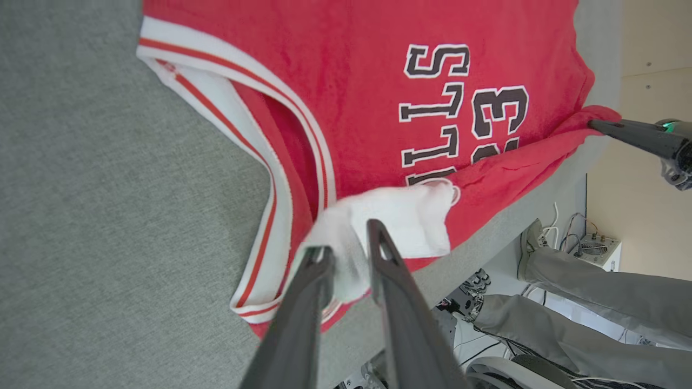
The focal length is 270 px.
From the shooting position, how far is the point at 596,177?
128.2 cm

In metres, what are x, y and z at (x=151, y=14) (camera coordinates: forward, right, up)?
(0.109, -0.085, 0.084)

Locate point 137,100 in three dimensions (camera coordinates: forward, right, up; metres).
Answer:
(0.115, -0.094, 0.048)

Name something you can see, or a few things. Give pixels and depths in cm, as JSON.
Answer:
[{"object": "folded white sleeve", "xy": [416, 216], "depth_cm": 15.5}]

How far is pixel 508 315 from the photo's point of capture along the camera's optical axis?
0.884m

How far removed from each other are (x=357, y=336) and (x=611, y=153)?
1.615m

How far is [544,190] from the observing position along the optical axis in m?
0.345

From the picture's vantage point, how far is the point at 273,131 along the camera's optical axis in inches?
5.55

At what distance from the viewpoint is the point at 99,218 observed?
0.114m

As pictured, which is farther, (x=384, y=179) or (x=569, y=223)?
(x=569, y=223)

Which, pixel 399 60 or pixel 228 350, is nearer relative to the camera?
pixel 228 350

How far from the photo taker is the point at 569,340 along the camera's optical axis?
0.747 m

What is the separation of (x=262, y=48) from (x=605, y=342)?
106.3cm

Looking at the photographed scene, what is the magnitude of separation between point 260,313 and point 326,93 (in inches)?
5.38

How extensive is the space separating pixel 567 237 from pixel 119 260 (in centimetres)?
171.9

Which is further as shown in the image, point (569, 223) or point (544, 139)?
point (569, 223)

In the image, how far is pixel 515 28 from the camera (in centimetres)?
23.1

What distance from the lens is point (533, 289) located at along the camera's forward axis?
1.146 metres
